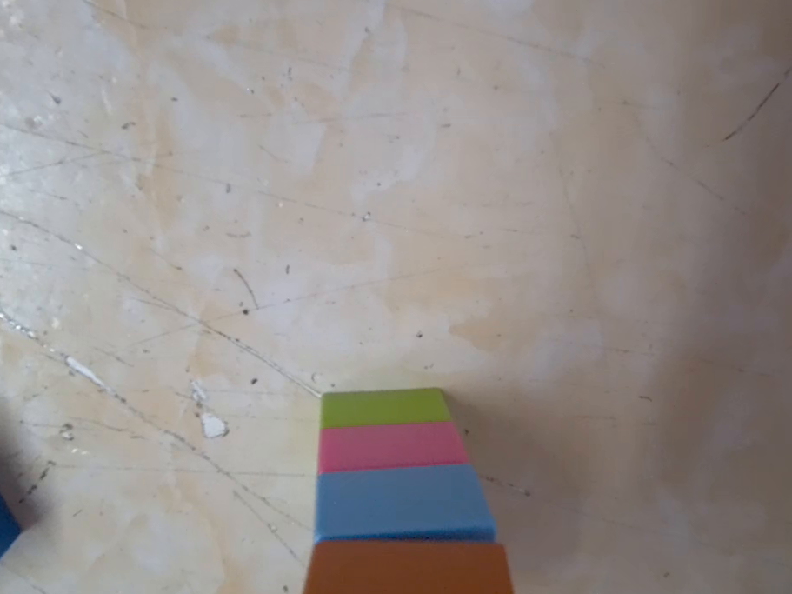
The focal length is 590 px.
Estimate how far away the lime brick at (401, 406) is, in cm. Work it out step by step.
Real size ≈ 3.1 cm
Edges: (321, 411), (446, 404)
Size in the image = √((446 − 321)² + (411 − 404)²) = 125 px
Depth = focal length × real size ÷ size in the image = 590 × 3.1 ÷ 125 = 14.6 cm
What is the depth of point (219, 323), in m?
0.145
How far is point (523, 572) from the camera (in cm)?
17.6
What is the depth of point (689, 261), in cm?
15.4
